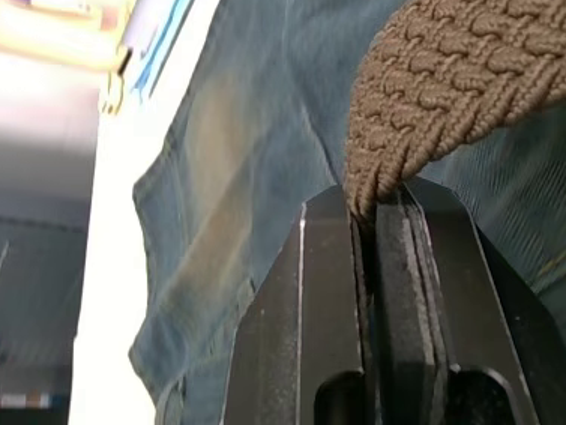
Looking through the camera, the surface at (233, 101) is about 38.1 cm away.
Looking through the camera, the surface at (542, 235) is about 12.9 cm away.
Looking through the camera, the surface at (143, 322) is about 47.3 cm away.
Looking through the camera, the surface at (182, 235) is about 43.3 cm away.
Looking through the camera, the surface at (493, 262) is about 6.6 cm away.
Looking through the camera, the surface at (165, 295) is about 43.4 cm away.
